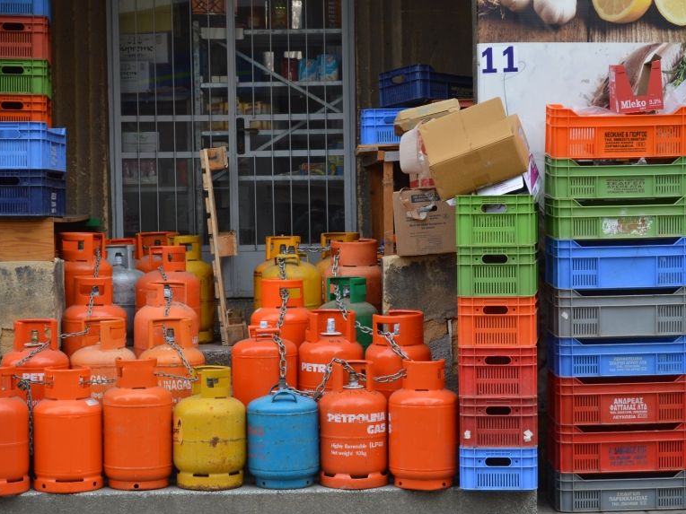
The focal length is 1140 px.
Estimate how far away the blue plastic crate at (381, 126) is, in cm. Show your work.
Opposite edges: (359, 134), (400, 134)
Real size ≈ 31.8 cm
Size in the image = 400 − 359 = 41 px
Distance from the camera = focal length × real size ÷ size in the image = 1140 × 31.8 ÷ 41 = 884.2 cm
